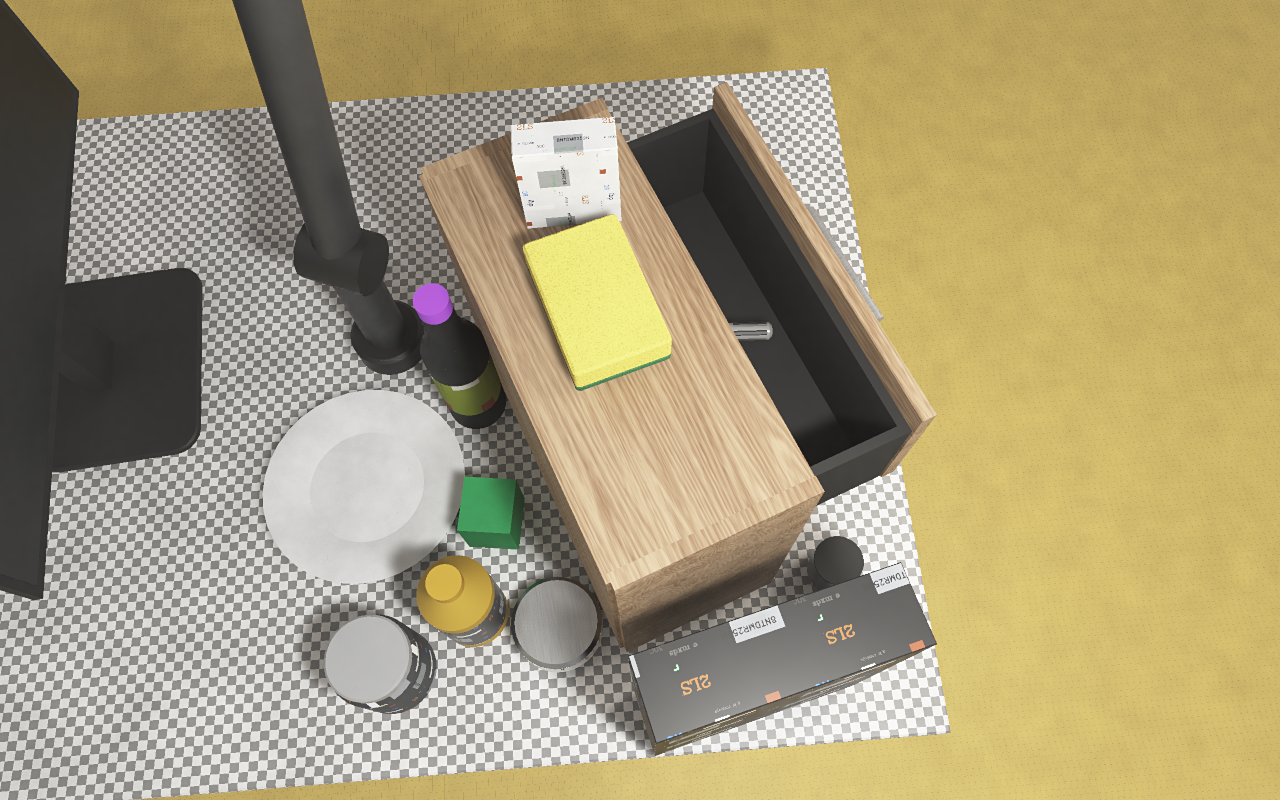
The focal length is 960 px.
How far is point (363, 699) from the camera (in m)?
0.80
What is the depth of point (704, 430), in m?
0.66
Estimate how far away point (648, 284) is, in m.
0.70
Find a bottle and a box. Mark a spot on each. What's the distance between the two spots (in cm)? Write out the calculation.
Bottle: pixel (462, 601), depth ≈ 80.4 cm
Box: pixel (567, 171), depth ≈ 66.0 cm
Gap across the image ≈ 34.2 cm
Depth gap = 80.4 - 66.0 = 14.4 cm
Total distance = √(gap across the image² + depth gap²) = √(34.2² + 14.4²) = 37.1 cm
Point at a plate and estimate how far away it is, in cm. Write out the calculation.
Pixel: (363, 486)
Edges: (290, 560), (437, 413)
Span in the image = √((437 - 290)² + (560 - 413)²) = 208 px
Real span ≈ 20.2 cm
Depth = focal length · real span / span in the image = 960 · 20.2 / 208 = 93.2 cm
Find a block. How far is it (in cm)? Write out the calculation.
Pixel: (491, 513)
Edges: (488, 547), (493, 478)
Span in the image = √((493 - 488)² + (547 - 478)²) = 69 px
Real span ≈ 6.8 cm
Depth = focal length · real span / span in the image = 960 · 6.8 / 69 = 94.6 cm
